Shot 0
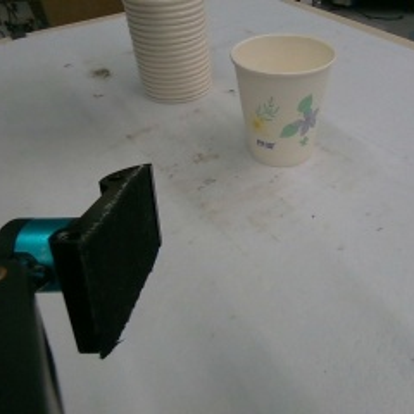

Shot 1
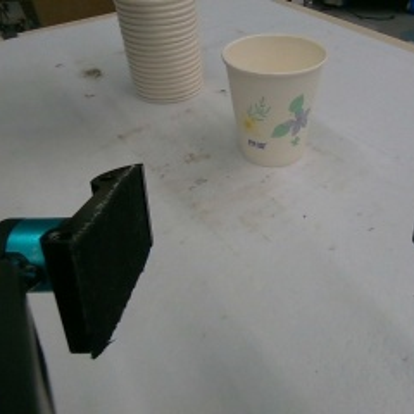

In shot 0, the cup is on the right.
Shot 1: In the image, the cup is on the right.
